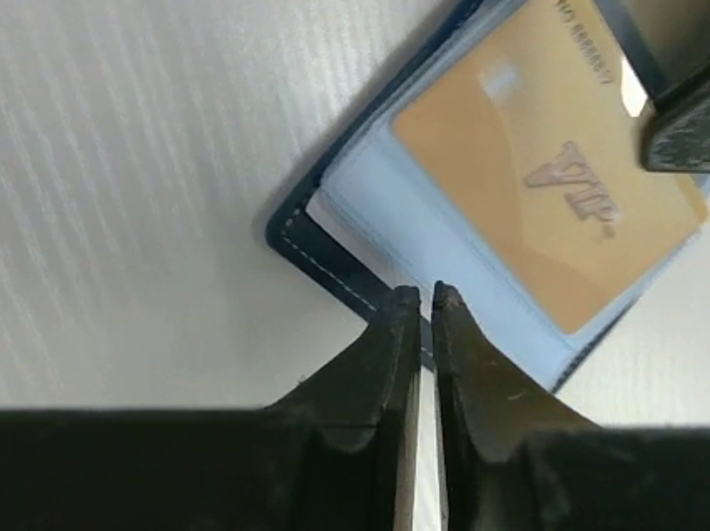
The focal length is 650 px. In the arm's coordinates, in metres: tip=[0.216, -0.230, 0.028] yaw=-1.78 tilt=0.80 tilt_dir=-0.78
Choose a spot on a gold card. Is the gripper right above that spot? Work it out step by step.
Gold card: at (525, 134)
Spot straight below the gripper: (390, 280)
Gap right in the picture: about 0.030 m
Gap up in the picture: about 0.036 m
Picture right, in the arm's axes = (cos(yaw), sin(yaw)) = (cos(-1.78), sin(-1.78)) = (-0.208, -0.978)
Picture up, in the arm's axes = (-sin(yaw), cos(yaw)) = (0.978, -0.208)
Move = gap right * picture right + gap up * picture up = 0.030 * (-0.208, -0.978) + 0.036 * (0.978, -0.208) = (0.029, -0.037) m
New position = tip + move = (0.216, -0.230) + (0.029, -0.037) = (0.245, -0.267) m
Distance to move = sqrt(0.029^2 + (-0.037)^2) = 0.047 m
Lined up (within 0.02 m)? 0.047 >= 0.02, so no
